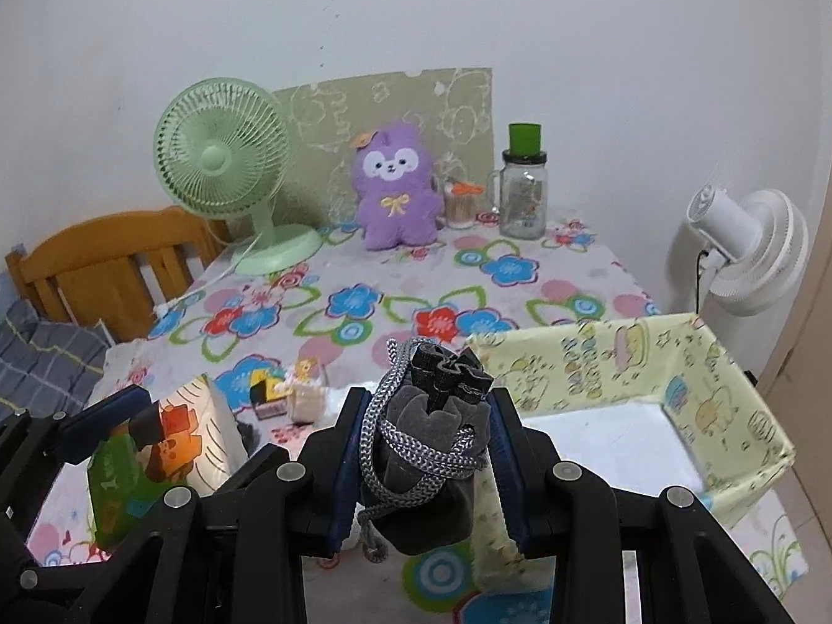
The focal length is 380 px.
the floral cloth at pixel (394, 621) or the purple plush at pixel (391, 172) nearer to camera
floral cloth
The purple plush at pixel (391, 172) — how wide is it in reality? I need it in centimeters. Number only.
12.6
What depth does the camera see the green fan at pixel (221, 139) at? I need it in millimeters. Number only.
432
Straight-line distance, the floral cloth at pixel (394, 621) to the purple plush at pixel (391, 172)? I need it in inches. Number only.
23.0
